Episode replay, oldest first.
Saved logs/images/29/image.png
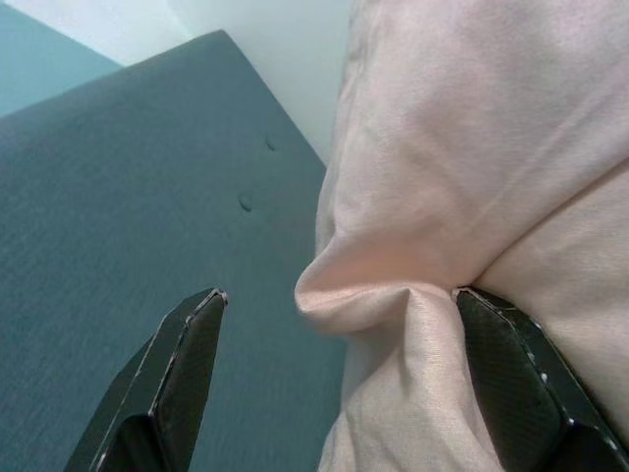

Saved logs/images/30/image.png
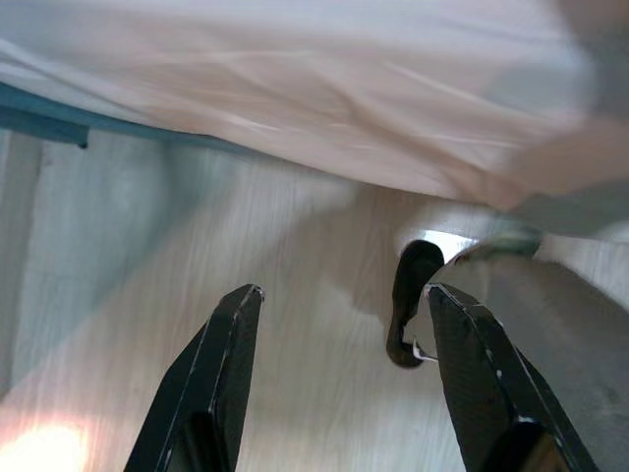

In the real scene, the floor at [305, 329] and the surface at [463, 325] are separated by fifty-three centimetres, point to point.
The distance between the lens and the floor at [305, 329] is sixty-one centimetres.
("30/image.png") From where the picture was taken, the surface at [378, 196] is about fifty-nine centimetres away.
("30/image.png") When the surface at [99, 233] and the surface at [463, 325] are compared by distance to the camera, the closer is the surface at [463, 325].
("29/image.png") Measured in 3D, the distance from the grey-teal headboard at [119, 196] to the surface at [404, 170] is twenty-six centimetres.
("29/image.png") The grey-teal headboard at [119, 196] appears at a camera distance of twenty-nine centimetres.
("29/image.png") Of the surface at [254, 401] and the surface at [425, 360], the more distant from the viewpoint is the surface at [254, 401].
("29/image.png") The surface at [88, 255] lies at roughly twenty-five centimetres from the camera.
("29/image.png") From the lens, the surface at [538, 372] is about seven centimetres away.
